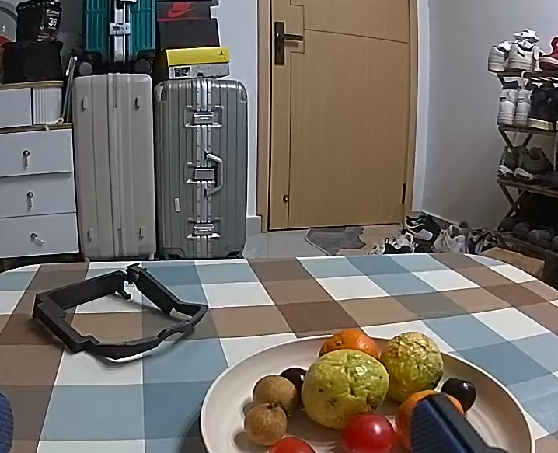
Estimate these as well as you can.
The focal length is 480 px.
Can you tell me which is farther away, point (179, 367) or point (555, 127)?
Point (555, 127) sits farther back.
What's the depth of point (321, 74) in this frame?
I'd estimate 2.41 m.
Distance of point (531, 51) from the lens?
Roughly 1.58 m.
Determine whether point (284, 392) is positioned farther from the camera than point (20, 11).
No.
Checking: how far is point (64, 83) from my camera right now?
Estimated at 1.60 m.
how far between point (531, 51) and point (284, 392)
About 1.81 m apart.
